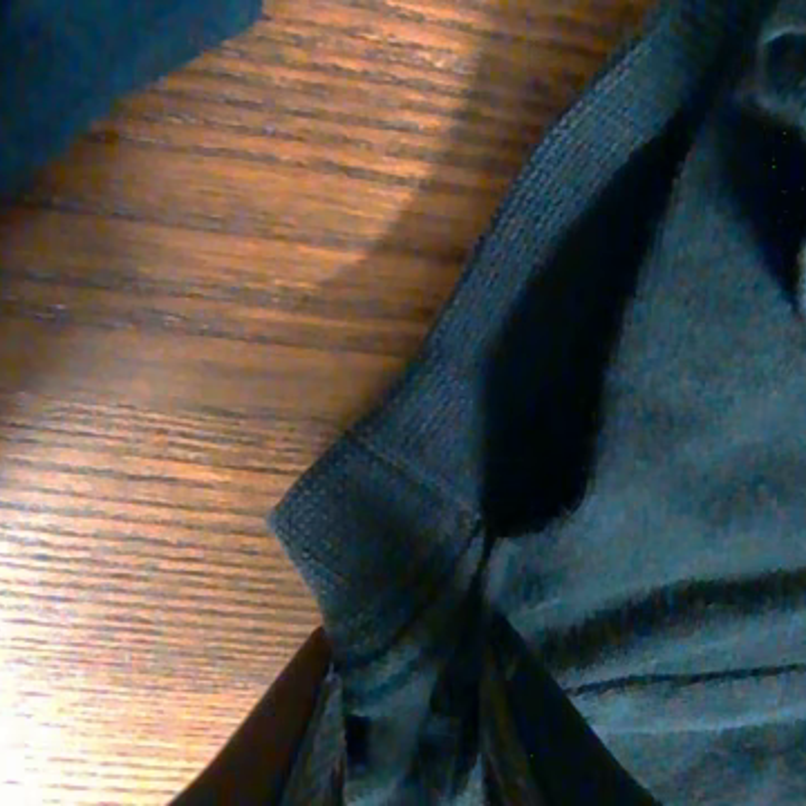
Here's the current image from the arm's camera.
- the T-shirt located at column 710, row 536 in-plane fingertip correction: right by 4 cm and up by 1 cm
- the T-shirt located at column 710, row 536 forward offset from the gripper tips along the tool axis: 1 cm
